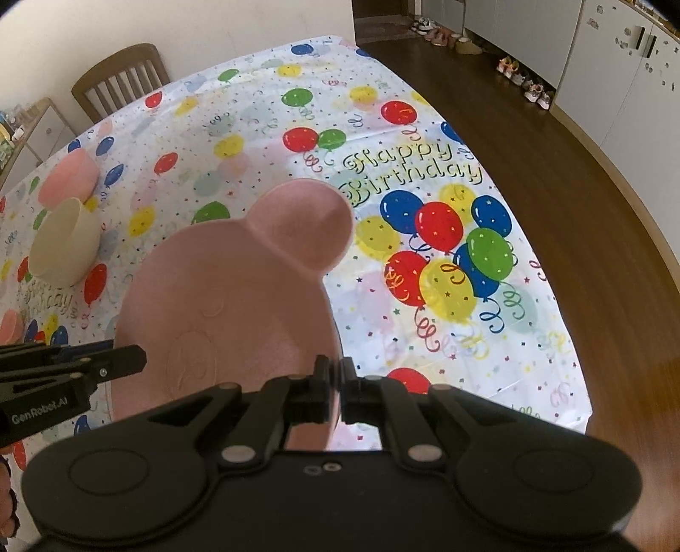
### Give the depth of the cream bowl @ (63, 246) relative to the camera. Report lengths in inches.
9.9 inches.

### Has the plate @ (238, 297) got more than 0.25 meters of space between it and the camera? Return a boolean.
False

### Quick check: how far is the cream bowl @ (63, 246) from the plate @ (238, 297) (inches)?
10.0 inches.

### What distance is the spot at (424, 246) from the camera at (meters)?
0.268 meters.

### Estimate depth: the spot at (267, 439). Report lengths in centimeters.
6.1 centimeters.

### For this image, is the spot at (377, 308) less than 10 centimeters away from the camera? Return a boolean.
False

